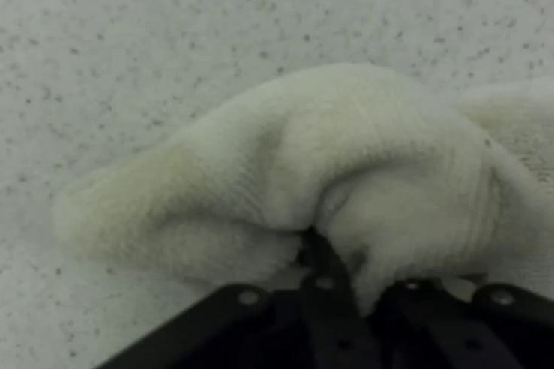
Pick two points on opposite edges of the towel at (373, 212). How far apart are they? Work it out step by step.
Real size ≈ 6.3 cm
Edge pixels: (369, 310), (380, 66)
Size in the image = sqrt((380 - 369)^2 + (310 - 66)^2) = 244 px
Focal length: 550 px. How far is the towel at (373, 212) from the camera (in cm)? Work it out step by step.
Distance from the camera = focal length * real size / size in the image = 550 * 6.3 / 244 = 14.2 cm
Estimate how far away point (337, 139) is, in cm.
13.6
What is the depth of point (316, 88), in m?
0.142
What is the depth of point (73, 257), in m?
0.173
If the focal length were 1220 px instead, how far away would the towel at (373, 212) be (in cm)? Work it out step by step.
Distance from the camera = focal length * real size / size in the image = 1220 * 6.3 / 244 = 31.5 cm
